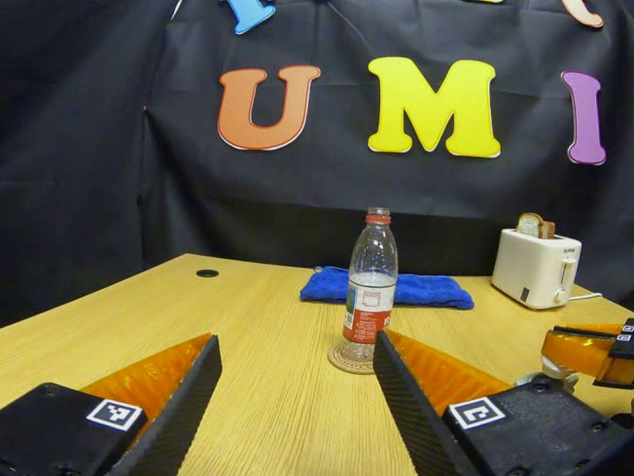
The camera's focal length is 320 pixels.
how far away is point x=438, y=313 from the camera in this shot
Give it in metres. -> 0.507 m
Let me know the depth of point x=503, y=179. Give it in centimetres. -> 63.4 cm
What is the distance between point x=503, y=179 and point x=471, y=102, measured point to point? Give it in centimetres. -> 22.7 cm
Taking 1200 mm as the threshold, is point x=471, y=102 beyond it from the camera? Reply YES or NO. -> NO
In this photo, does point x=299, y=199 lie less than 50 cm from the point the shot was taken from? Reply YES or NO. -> NO
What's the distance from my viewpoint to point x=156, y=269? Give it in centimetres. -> 65.4 cm
